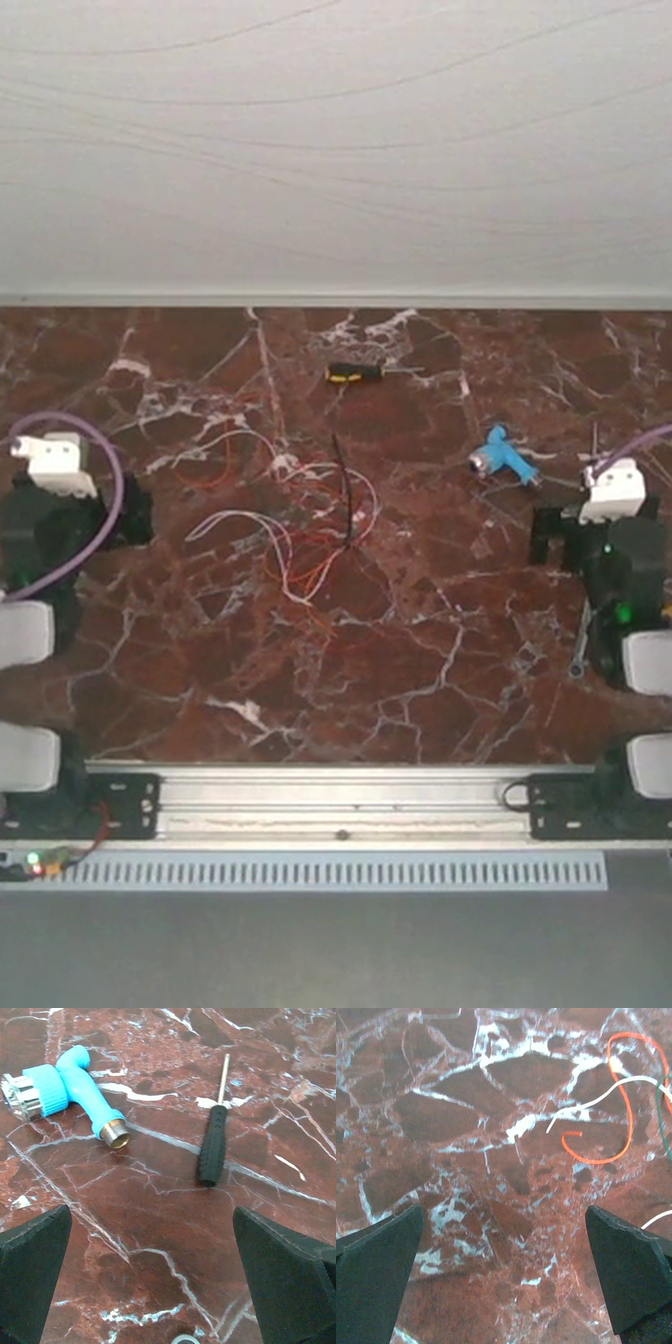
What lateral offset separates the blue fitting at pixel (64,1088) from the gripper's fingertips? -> left: 65 mm
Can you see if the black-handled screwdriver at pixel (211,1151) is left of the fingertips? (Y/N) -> N
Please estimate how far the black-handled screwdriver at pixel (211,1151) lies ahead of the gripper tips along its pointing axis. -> 72 mm
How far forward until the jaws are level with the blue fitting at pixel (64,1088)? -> 110 mm
